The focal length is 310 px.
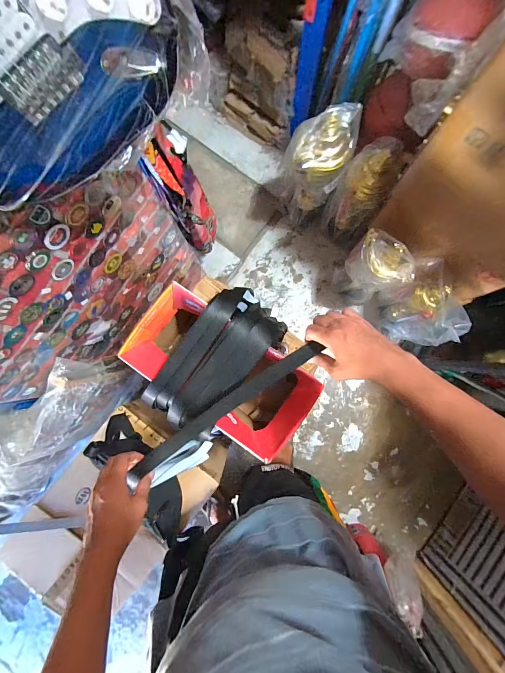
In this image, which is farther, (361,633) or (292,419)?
(292,419)

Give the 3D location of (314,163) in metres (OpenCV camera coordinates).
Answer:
(0.199, -0.560, 0.999)

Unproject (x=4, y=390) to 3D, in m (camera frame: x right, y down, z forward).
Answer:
(-0.566, 0.123, 0.706)

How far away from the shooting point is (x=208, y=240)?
46.44 inches

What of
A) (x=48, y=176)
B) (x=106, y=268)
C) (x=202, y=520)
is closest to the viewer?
(x=48, y=176)

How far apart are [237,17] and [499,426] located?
4.906 feet

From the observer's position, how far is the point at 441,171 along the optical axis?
2.591 feet

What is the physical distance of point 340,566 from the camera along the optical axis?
461 mm

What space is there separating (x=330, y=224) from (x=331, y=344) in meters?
0.991

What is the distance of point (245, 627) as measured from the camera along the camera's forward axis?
318 millimetres

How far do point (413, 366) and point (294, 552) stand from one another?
0.346 m

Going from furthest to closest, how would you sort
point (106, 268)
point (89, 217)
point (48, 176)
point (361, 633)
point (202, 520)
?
point (202, 520) → point (106, 268) → point (89, 217) → point (48, 176) → point (361, 633)

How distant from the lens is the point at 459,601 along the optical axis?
1070mm

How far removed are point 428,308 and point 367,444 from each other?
2.196 feet

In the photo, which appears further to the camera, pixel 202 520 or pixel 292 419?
pixel 202 520

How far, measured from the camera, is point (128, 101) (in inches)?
15.13

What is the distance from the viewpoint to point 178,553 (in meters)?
0.776

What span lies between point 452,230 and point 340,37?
766 millimetres

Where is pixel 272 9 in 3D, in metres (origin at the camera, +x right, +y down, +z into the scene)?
(0.065, -1.066, 1.008)

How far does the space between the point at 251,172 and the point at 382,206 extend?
699 mm

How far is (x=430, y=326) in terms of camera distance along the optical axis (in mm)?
1060

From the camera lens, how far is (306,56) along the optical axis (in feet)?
3.496

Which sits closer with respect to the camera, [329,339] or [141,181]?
[329,339]
